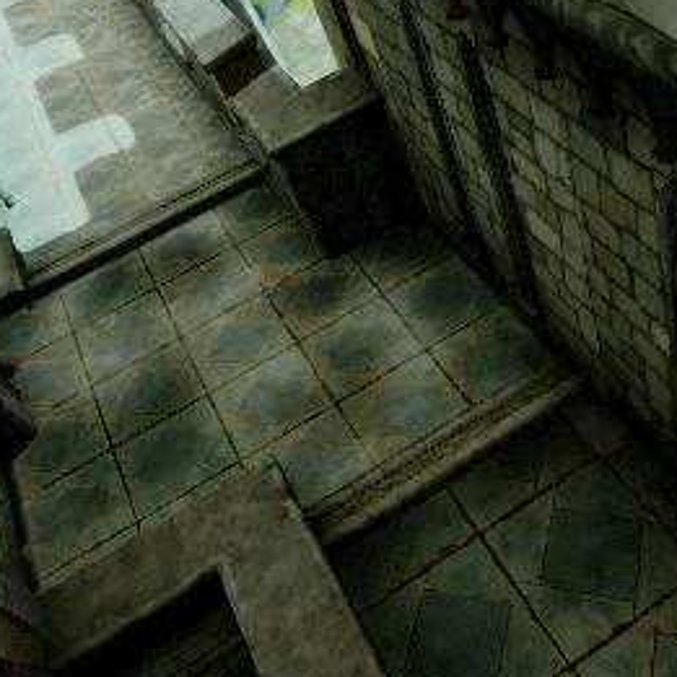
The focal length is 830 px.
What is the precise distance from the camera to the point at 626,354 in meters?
5.79

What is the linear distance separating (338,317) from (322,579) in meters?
3.31

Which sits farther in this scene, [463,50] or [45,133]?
[45,133]

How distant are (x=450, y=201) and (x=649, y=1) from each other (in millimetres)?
5067

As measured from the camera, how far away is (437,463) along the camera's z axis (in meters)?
7.00

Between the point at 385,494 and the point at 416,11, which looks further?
the point at 385,494

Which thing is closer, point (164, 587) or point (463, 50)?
point (463, 50)

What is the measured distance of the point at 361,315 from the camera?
339 inches

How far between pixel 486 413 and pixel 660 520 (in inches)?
70.3

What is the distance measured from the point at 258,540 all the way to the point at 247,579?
312 millimetres

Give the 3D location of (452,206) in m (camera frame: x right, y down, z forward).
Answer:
(1.17, -1.28, 8.08)

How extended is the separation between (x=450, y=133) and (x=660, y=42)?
3881 mm

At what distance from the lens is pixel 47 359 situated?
32.4 ft

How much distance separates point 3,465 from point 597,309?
6107mm

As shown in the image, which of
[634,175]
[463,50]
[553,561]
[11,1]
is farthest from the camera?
[11,1]

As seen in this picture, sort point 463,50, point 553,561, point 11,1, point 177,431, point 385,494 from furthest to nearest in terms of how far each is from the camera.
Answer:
point 11,1 > point 177,431 > point 385,494 > point 553,561 > point 463,50

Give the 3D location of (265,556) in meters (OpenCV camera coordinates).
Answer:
(-0.47, 1.62, 6.35)

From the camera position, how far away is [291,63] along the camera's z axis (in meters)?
33.8

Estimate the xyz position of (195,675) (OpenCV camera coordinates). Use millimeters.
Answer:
(-1041, 2663, 6830)

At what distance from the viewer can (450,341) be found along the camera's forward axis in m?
7.95

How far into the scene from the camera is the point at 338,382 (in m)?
8.11

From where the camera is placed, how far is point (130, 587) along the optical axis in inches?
261

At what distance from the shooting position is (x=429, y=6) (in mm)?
5882
